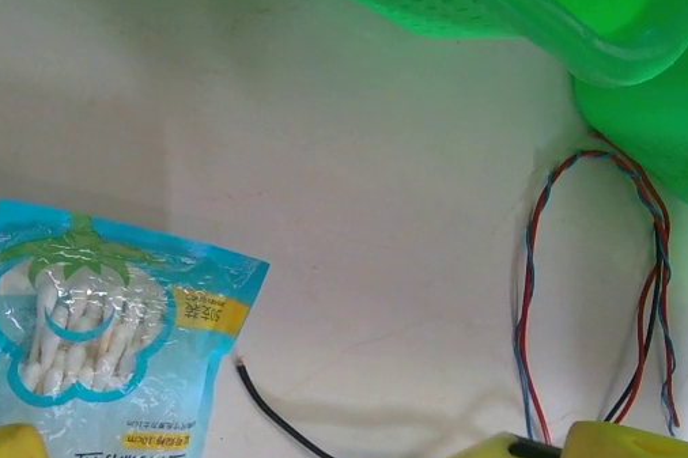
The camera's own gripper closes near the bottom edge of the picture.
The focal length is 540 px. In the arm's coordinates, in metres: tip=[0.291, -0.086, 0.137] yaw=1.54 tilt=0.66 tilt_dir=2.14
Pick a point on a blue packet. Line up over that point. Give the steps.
Blue packet: pixel (113, 320)
Where the gripper would land: (136, 332)
Offset right in the image ≈ -0.006 m
Offset up in the image ≈ 0.005 m
Image right, in the arm's axes = (cos(yaw), sin(yaw)) = (cos(1.54), sin(1.54)) = (0.031, 1.000)
Image up, in the arm's axes = (-sin(yaw), cos(yaw)) = (-1.000, 0.031)
Move = offset right · image right + offset up · image up = -0.006 · (0.031, 1.000) + 0.005 · (-1.000, 0.031) = (-0.005, -0.006) m
New position = tip + move = (0.291, -0.086) + (-0.005, -0.006) = (0.286, -0.092) m
Length of the move = √((-0.005)² + (-0.006)²) = 0.008 m
Lined up to begin with (within 0.02 m)? 0.008 < 0.02, so yes
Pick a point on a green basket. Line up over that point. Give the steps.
Green basket: pixel (615, 0)
Where the gripper would land: (136, 332)
Offset right in the image ≈ 0.172 m
Offset up in the image ≈ 0.119 m
Image right, in the arm's axes = (cos(yaw), sin(yaw)) = (cos(1.54), sin(1.54)) = (0.031, 1.000)
Image up, in the arm's axes = (-sin(yaw), cos(yaw)) = (-1.000, 0.031)
Move = offset right · image right + offset up · image up = 0.172 · (0.031, 1.000) + 0.119 · (-1.000, 0.031) = (-0.114, 0.176) m
New position = tip + move = (0.291, -0.086) + (-0.114, 0.176) = (0.177, 0.090) m
Length of the move = √((-0.114)² + 0.176²) = 0.210 m
Lined up to begin with (within 0.02 m)? 0.210 ≥ 0.02, so no
